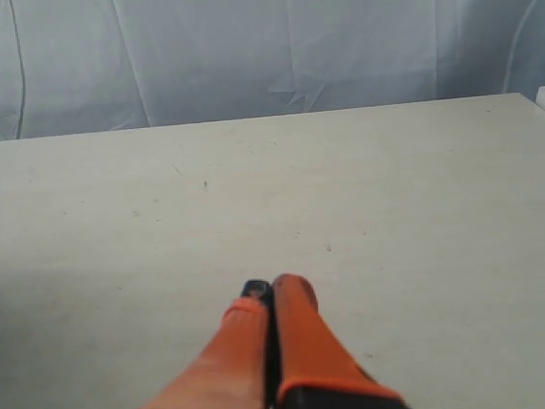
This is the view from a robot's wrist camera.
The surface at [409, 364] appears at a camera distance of 32.1 cm.
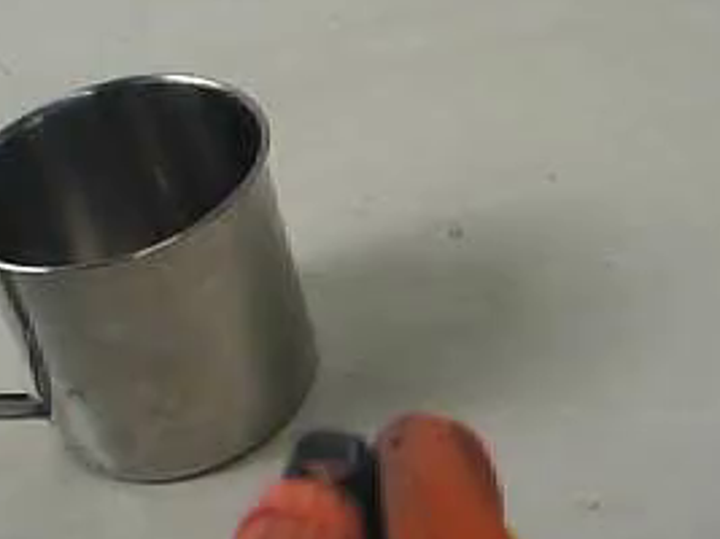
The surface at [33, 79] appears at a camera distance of 55.4 cm.
